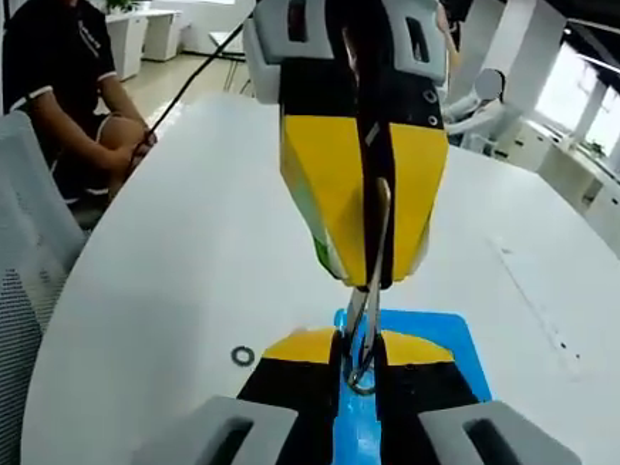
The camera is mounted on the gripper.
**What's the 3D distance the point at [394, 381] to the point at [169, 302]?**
23.3 centimeters

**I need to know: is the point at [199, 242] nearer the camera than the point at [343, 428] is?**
no

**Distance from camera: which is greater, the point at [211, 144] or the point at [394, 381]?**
the point at [211, 144]

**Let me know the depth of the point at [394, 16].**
9.1 centimeters

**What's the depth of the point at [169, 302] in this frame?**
25.0 centimeters

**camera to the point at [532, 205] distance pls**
63.3 centimeters

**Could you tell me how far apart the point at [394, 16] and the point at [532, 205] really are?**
77.4 centimeters

